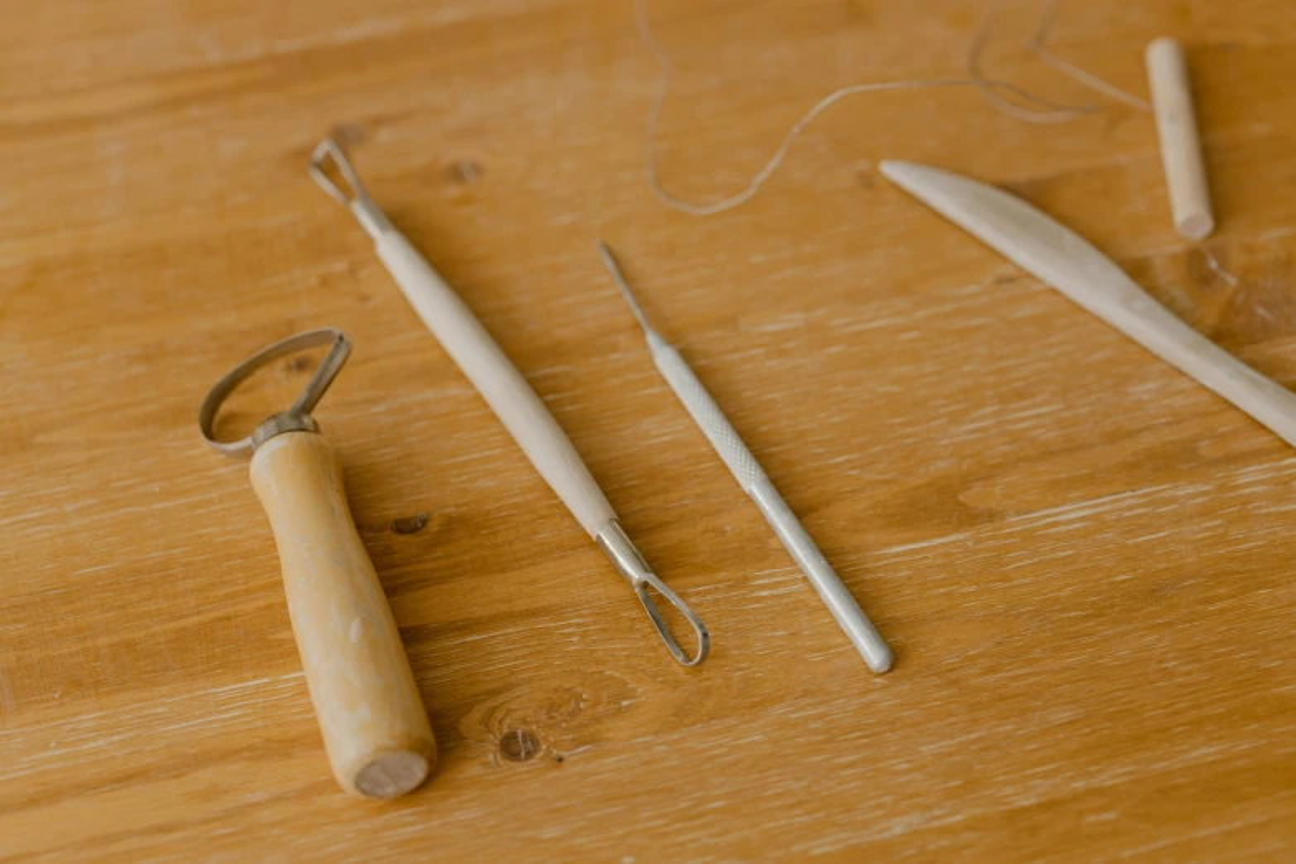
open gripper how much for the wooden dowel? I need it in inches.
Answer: That'd be about 0.5 in.
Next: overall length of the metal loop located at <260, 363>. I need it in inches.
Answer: 1.8 in.
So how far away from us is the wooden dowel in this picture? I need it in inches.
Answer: Roughly 21.3 in.
